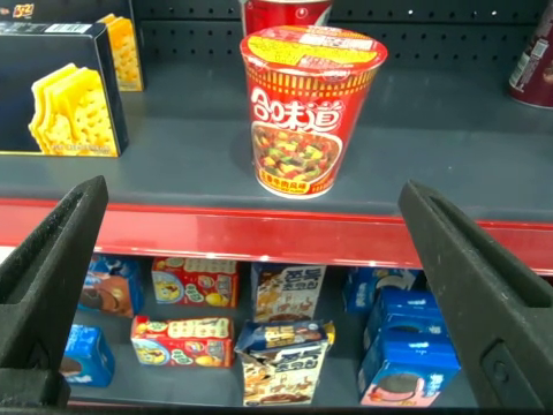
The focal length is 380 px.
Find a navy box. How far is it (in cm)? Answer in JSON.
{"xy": [16, 93], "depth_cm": 29.4}
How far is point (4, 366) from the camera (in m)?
0.066
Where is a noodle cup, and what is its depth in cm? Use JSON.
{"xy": [313, 110], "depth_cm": 23.6}
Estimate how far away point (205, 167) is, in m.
0.318
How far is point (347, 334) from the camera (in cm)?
63.1
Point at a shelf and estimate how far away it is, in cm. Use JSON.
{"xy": [189, 161], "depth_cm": 32.3}
